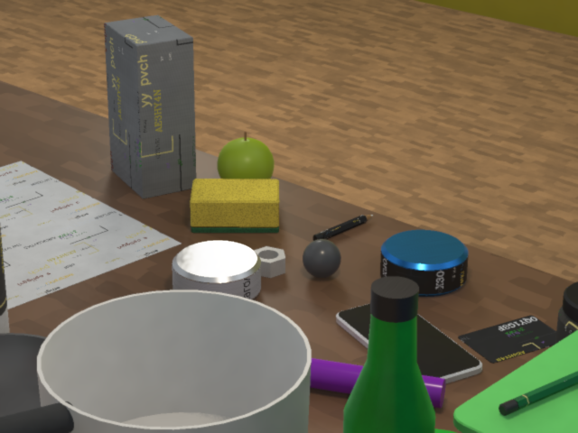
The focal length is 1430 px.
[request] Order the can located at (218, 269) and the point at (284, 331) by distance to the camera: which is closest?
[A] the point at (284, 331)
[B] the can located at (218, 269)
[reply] [A] the point at (284, 331)
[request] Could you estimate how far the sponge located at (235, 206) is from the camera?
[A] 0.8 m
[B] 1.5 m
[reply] [B] 1.5 m
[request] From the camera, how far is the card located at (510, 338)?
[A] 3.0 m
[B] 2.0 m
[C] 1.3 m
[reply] [C] 1.3 m
